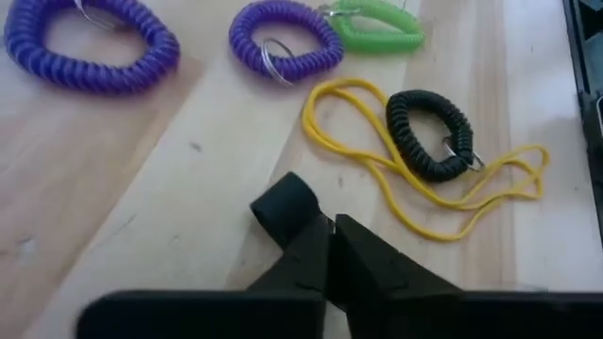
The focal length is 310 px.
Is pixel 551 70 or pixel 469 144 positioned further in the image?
pixel 551 70

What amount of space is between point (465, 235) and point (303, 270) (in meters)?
0.108

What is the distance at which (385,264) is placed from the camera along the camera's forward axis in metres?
0.069

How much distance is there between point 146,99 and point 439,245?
0.137 m

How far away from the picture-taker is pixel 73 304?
8.7 cm

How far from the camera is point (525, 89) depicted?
0.208m

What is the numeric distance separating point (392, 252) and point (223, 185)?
67 mm

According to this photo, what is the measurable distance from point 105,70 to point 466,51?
20.8 cm

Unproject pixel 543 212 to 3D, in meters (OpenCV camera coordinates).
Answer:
(0.132, 0.022, 0.166)

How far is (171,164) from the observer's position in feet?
0.364

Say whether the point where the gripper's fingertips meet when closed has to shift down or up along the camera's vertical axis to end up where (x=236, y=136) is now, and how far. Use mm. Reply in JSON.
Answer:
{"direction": "up", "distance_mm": 34}

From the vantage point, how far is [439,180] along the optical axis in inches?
5.53

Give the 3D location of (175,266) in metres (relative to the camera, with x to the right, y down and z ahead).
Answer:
(-0.042, 0.031, 0.099)

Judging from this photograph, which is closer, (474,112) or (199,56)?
(199,56)

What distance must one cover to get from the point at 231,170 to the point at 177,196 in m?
0.021

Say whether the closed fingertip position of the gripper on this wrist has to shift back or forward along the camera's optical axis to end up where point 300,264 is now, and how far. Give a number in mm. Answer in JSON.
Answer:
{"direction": "back", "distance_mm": 41}

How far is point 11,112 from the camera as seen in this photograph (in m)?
0.100

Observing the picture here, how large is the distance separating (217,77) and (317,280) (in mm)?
102

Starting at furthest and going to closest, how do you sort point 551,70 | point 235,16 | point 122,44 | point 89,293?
1. point 551,70
2. point 235,16
3. point 122,44
4. point 89,293

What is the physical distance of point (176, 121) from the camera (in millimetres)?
118

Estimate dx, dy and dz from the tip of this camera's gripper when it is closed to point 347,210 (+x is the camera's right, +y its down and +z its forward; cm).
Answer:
(0.8, -0.3, 1.8)

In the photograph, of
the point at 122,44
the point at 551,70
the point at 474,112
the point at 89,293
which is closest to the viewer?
the point at 89,293

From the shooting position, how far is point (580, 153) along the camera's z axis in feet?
0.657

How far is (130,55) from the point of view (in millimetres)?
122

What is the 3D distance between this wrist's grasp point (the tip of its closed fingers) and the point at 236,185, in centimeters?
3.9

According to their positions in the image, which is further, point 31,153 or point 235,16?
point 235,16

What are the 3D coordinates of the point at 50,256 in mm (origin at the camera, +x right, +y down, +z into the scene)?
(-75, 25, 89)
